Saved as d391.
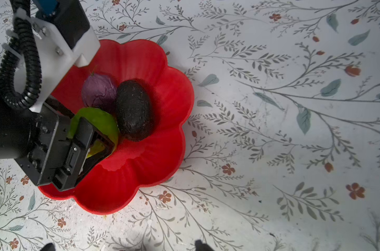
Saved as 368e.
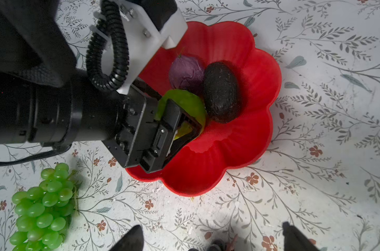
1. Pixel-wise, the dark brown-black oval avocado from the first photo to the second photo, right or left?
right
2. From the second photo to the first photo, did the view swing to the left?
no
